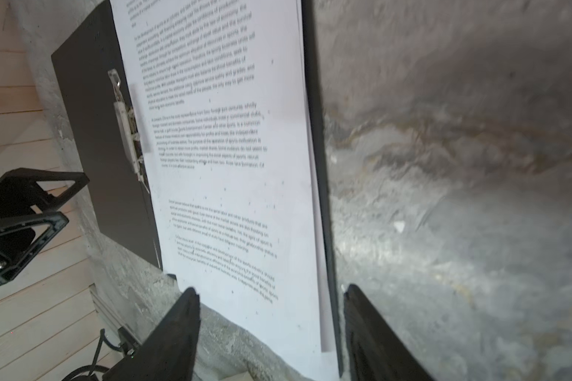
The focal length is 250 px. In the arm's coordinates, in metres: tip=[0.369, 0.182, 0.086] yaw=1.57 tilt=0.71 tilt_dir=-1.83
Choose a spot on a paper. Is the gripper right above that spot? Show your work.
Paper: pixel (206, 0)
Spot straight below the gripper: (342, 220)
Offset right in the picture ≈ -0.107 m
Offset up in the picture ≈ 0.123 m
Picture right, in the arm's axes = (cos(yaw), sin(yaw)) = (cos(1.57), sin(1.57)) = (0.001, 1.000)
Picture up, in the arm's axes = (-sin(yaw), cos(yaw)) = (-1.000, 0.001)
Move = offset right × picture right + offset up × picture up = -0.107 × (0.001, 1.000) + 0.123 × (-1.000, 0.001) = (-0.123, -0.107) m
Goal = tip + move = (0.369, 0.182) + (-0.123, -0.107) = (0.246, 0.075) m
Distance to move = √((-0.123)² + (-0.107)²) = 0.163 m
Lined up (within 0.02 m)? 0.163 ≥ 0.02, so no
